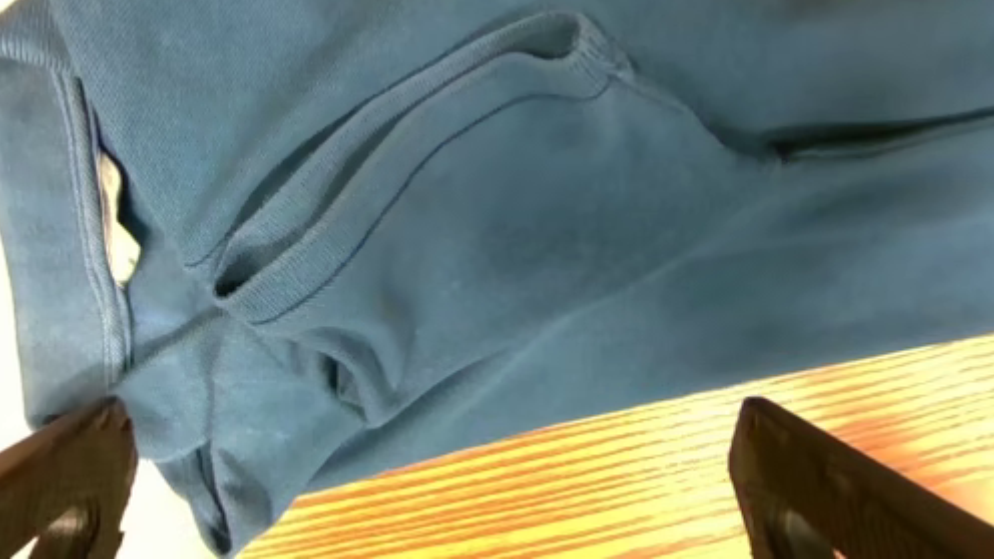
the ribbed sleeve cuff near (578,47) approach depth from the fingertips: 16.1 cm
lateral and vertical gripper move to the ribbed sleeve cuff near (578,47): Right: 5.0 cm and up: 1.9 cm
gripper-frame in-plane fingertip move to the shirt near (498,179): Right: 2.3 cm and down: 3.0 cm
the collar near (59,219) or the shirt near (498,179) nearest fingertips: The shirt
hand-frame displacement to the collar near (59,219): Left: 13.1 cm, down: 3.3 cm and forward: 12.7 cm
